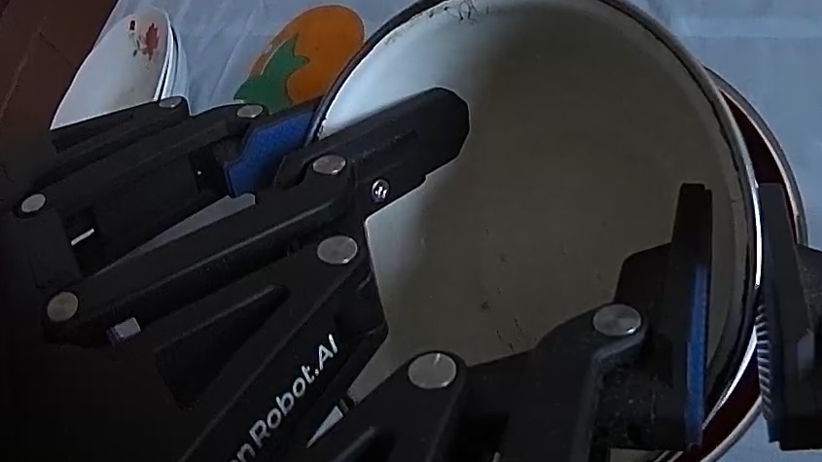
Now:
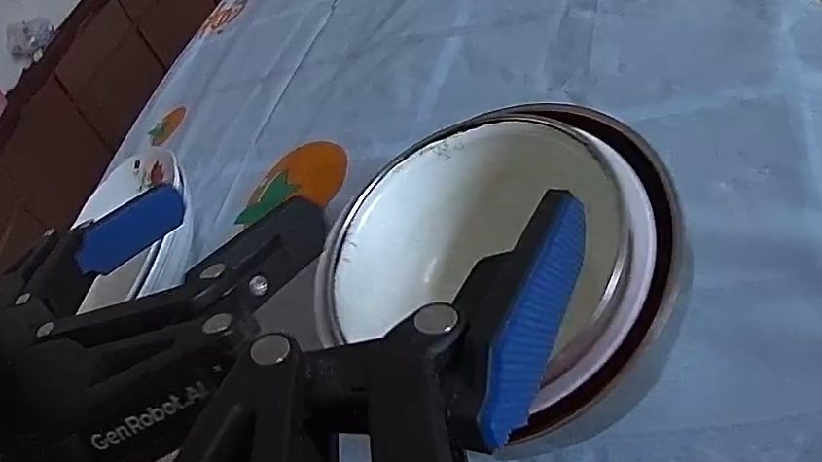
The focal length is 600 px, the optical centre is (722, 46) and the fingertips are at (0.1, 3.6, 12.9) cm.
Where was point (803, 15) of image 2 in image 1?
out of view
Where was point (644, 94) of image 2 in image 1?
[735, 5]
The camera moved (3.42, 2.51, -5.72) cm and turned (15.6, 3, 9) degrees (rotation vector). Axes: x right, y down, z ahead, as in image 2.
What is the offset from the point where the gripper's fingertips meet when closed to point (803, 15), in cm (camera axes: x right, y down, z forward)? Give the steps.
In image 1: out of view, so can't triangulate
Estimated depth ≈ 32.5 cm
Right of the camera = (x - centre x) × depth / focal length = (803 - 722) × 32.5 / 600 = 4.4 cm
Down from the camera = (y - centre y) × depth / focal length = (15 - 46) × 32.5 / 600 = -1.7 cm
Offset = (right, down, depth) - fingertips = (4.4, -1.7, 32.5) - (0.1, 3.6, 12.9) = (4.3, -5.3, 19.6) cm
Between the fingers? no
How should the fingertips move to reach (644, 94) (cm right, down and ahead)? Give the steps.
In image 1: (735, 5)
Lens distortion: small
Corrected for the turn = (735, 5) rotated by (-15.6, -3, -9) degrees = (710, 170)
Shift in y = 170 - 94 = 76 px
Pixels from centre = 170 - 46 = 124 px
Depth = (focal length × move down - pixels from centre × move ahead) / shift = (600 × 2.51 - 124 × (-5.72)) / 76 = (1506 - (-709.28)) / 76 = 2215.28 / 76 = 29.1 cm
Right of the camera = (x - centre x) × depth / focal length = (644 - 722) × 29.1 / 600 = -3.8 cm
Down from the camera = (y - centre y) × depth / focal length = (94 - 46) × 29.1 / 600 = 2.3 cm
Offset = (right, down, depth) - fingertips = (-3.8, 2.3, 29.1) - (0.1, 3.6, 12.9) = (-3.9, -1.3, 16.2) cm
Between the fingers? no
